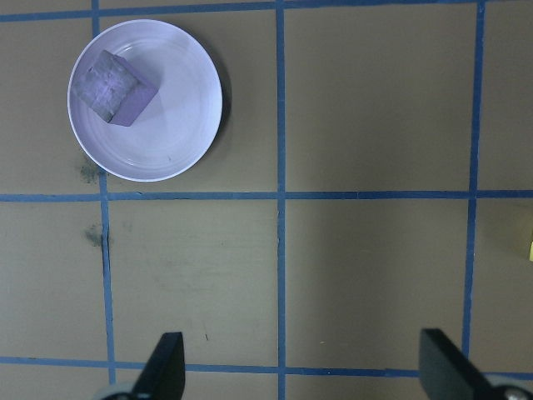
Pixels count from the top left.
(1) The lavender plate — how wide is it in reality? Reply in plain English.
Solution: 7.7 in or so.
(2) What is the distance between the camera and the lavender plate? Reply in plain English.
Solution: Depth: 19.7 in.
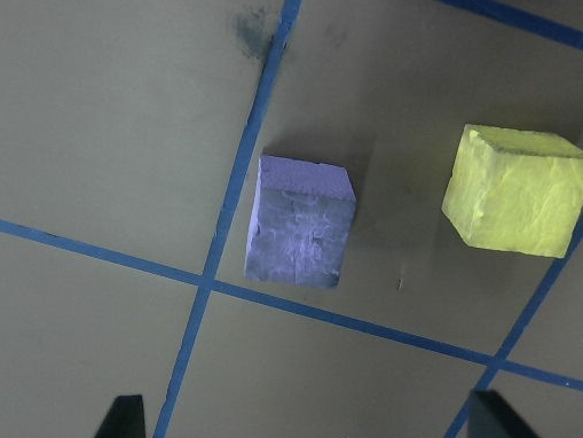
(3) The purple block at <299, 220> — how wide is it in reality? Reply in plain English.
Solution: 2.3 in or so.
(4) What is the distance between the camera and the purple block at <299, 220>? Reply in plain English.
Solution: Depth: 12.3 in.
